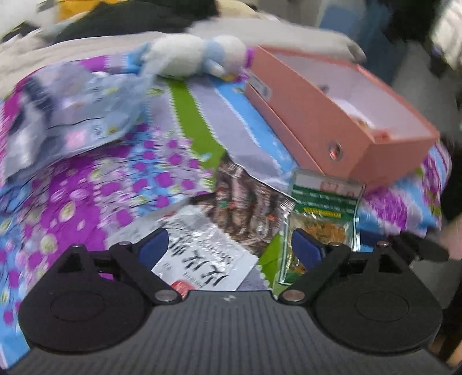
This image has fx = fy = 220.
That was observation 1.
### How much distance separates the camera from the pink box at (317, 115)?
The pink box at (317, 115) appears at a camera distance of 26.3 centimetres.

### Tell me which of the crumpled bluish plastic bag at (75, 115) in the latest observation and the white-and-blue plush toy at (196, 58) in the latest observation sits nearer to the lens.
Of the white-and-blue plush toy at (196, 58) in the latest observation and the crumpled bluish plastic bag at (75, 115) in the latest observation, the one nearer the lens is the crumpled bluish plastic bag.

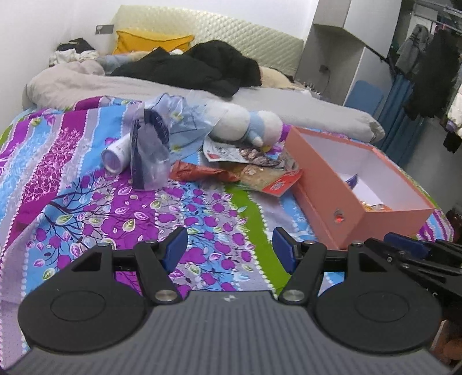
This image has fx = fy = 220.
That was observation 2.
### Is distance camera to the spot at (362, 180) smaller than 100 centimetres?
Yep.

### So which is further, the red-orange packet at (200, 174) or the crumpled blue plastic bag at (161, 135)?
Comparing the crumpled blue plastic bag at (161, 135) and the red-orange packet at (200, 174), the more distant object is the red-orange packet.

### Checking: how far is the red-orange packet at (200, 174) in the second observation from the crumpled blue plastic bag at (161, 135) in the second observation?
The red-orange packet at (200, 174) in the second observation and the crumpled blue plastic bag at (161, 135) in the second observation are 10.9 centimetres apart.

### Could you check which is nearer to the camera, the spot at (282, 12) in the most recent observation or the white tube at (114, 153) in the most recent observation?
Of the white tube at (114, 153) in the most recent observation and the spot at (282, 12) in the most recent observation, the one nearer the lens is the white tube at (114, 153) in the most recent observation.

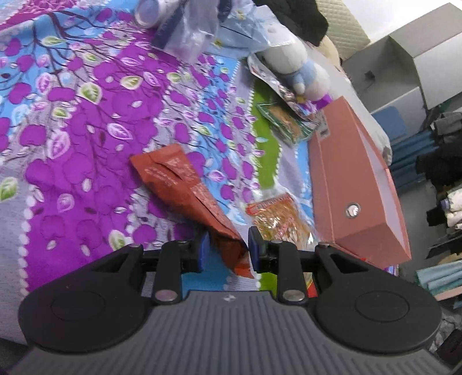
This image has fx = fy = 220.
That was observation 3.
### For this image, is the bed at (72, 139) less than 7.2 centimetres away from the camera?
Nope.

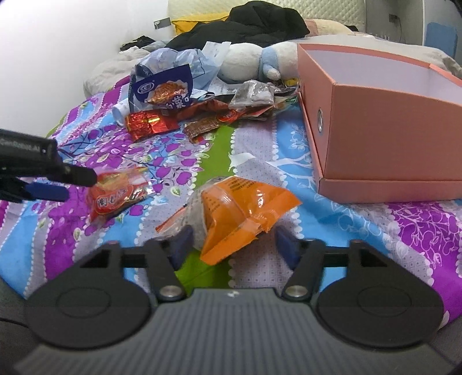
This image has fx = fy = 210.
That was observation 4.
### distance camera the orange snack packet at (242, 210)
The orange snack packet at (242, 210) appears at a camera distance of 13.2 centimetres.

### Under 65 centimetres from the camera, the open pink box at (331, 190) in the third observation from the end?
Yep.

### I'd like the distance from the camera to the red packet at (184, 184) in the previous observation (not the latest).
The red packet at (184, 184) in the previous observation (not the latest) has a depth from the camera of 15.3 centimetres.

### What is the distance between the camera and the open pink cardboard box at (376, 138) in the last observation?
Looking through the camera, the open pink cardboard box at (376, 138) in the last observation is about 14.6 centimetres away.

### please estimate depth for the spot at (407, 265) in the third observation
Looking through the camera, the spot at (407, 265) in the third observation is about 158.6 centimetres away.

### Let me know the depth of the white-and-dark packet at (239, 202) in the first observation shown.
The camera is separated from the white-and-dark packet at (239, 202) in the first observation shown by 24.1 centimetres.

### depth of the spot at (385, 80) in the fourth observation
The spot at (385, 80) in the fourth observation has a depth from the camera of 34.2 centimetres.

